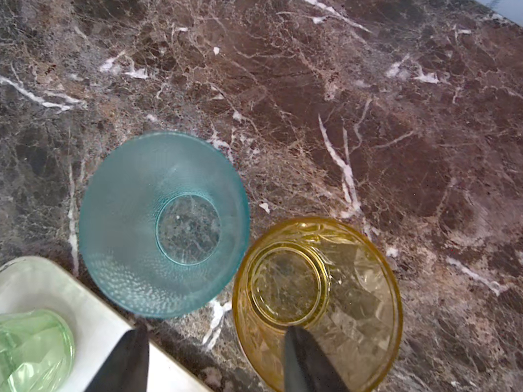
Along the line the hand is pointing, how far ahead of the fingertips does the tray at x=51, y=288 lie? Answer in metres. No need to be exact. -> 0.13
Left/right offset of the tray at x=51, y=288 with respect to the end effector? Answer in metres. No need to be exact. -> left by 0.12
